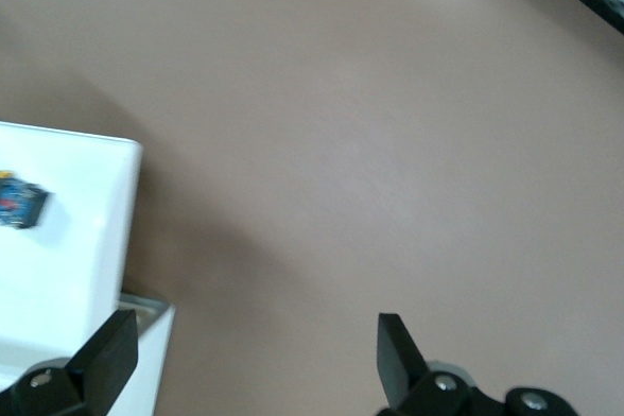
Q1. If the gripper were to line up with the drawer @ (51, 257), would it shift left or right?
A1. Left

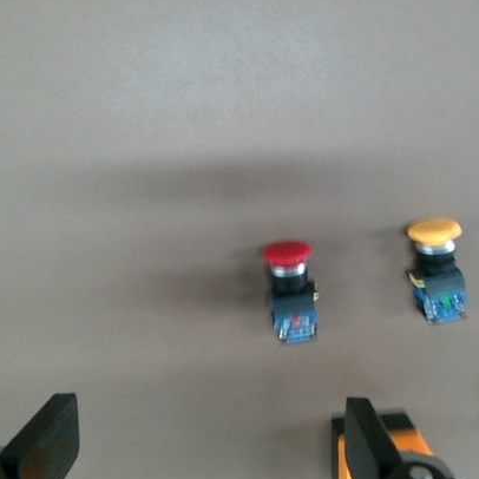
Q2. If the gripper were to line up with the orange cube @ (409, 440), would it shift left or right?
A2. Right

